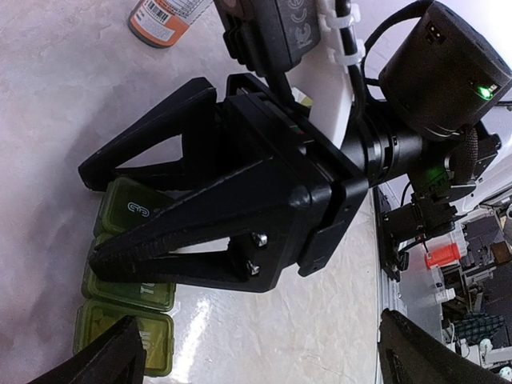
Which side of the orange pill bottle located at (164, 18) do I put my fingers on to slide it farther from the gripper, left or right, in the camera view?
Right
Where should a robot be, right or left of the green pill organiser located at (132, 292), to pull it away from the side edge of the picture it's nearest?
Right
